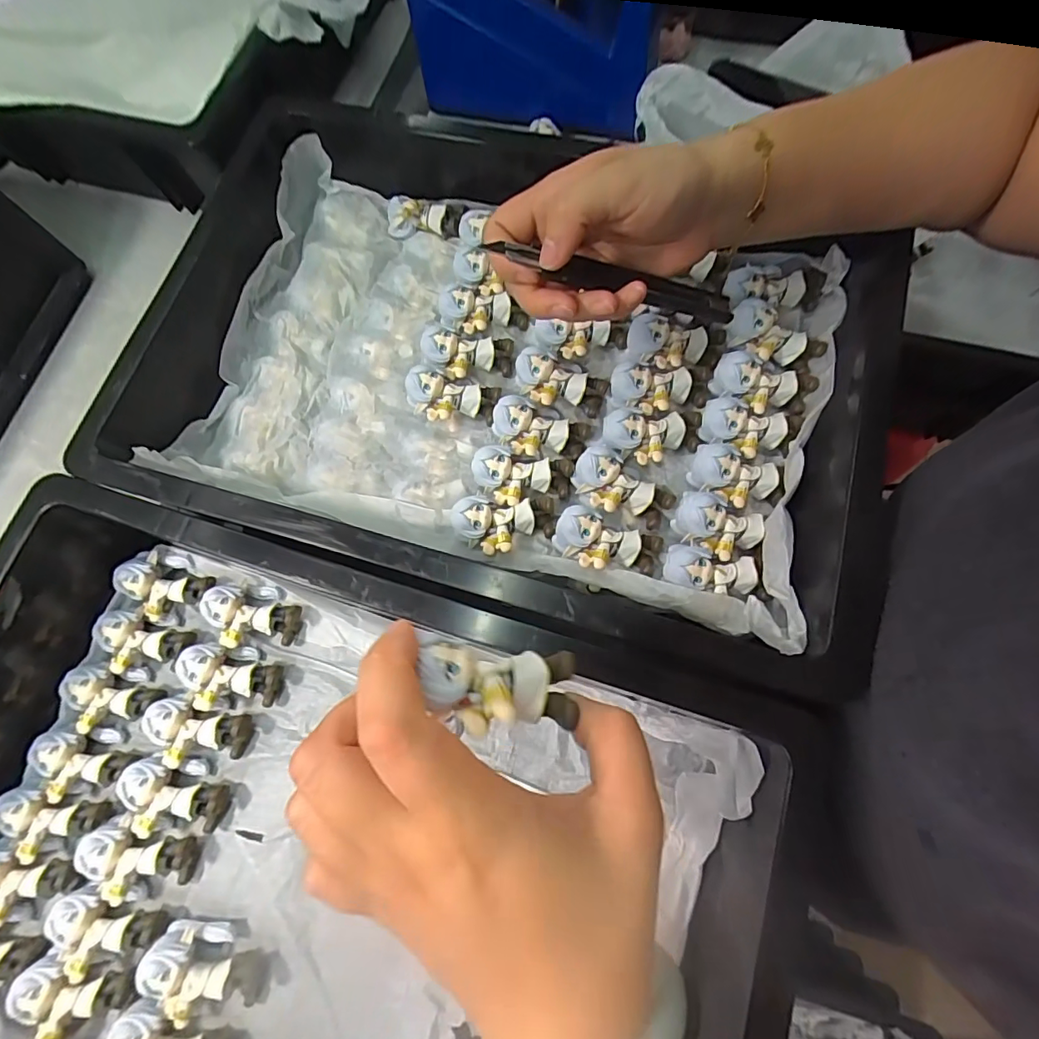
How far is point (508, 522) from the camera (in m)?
0.302
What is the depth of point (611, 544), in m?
0.296
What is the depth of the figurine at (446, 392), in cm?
34.1
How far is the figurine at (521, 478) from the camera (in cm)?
32.2
